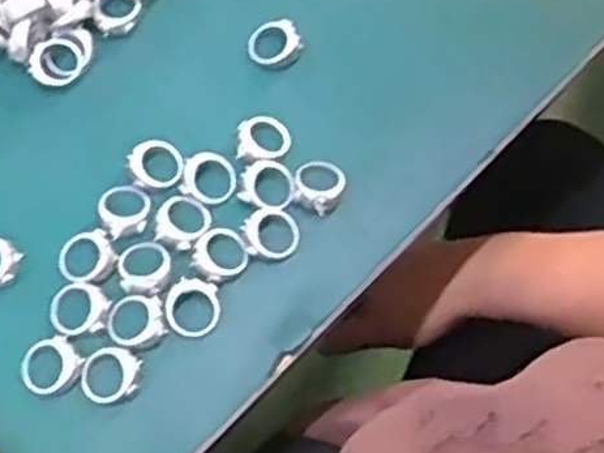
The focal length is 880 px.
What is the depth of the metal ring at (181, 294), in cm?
35.4
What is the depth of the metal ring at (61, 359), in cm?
34.4
